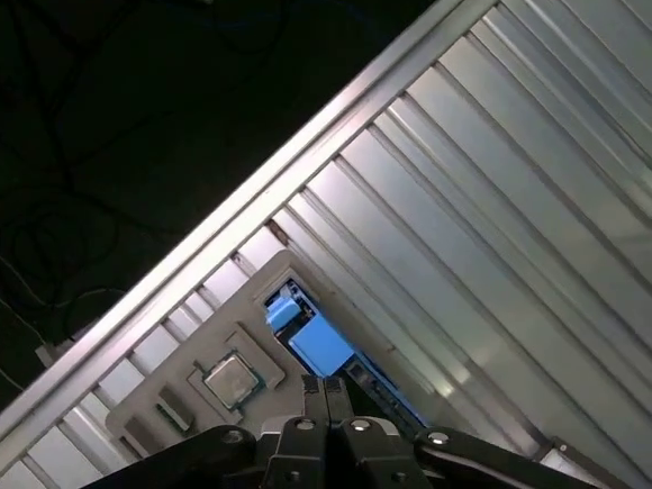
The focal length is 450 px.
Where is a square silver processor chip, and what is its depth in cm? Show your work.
Pixel: (231, 379)
Edge pixels: (217, 364), (245, 397)
Size in the image = sqrt((245 - 217)^2 + (397 - 364)^2) = 43 px
Real size ≈ 3.5 cm
Distance from the camera = focal length * real size / size in the image = 450 * 3.5 / 43 = 36.6 cm
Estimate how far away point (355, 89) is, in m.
0.378
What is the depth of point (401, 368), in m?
0.372
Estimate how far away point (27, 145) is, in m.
1.186
